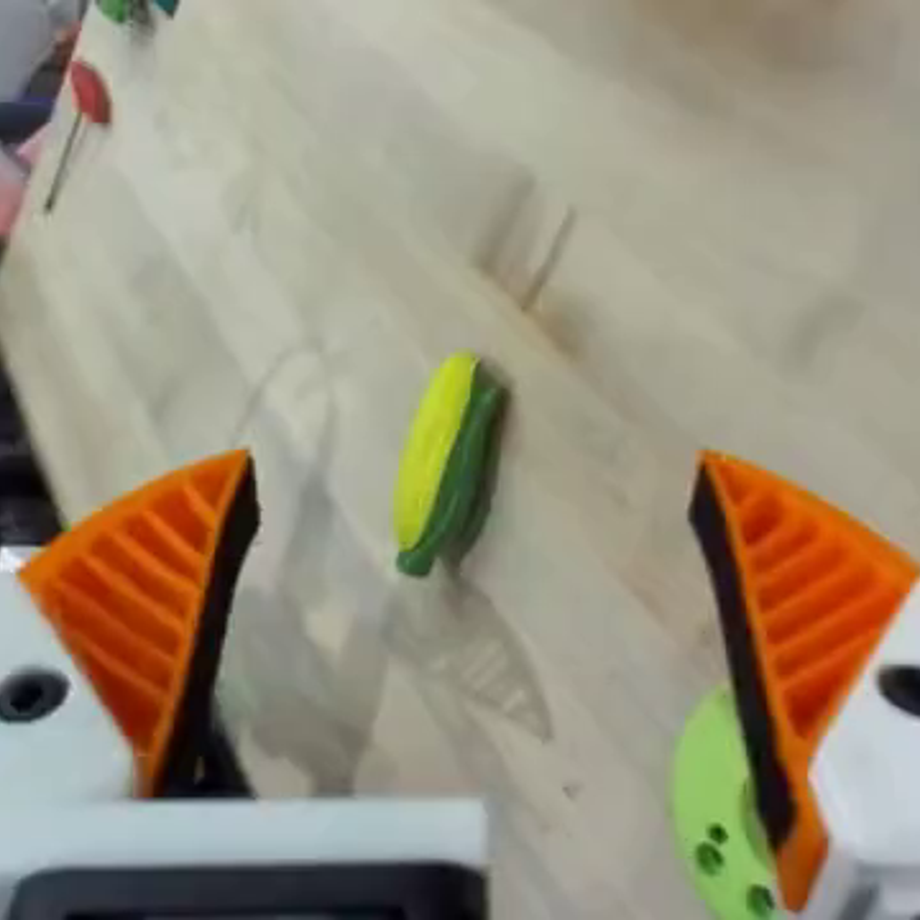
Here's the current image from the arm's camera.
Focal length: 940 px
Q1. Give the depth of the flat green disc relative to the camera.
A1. 28.2 cm

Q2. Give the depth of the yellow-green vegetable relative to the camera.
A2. 37.2 cm

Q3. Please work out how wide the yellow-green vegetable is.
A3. 3.9 cm

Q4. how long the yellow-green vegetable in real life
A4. 9.3 cm

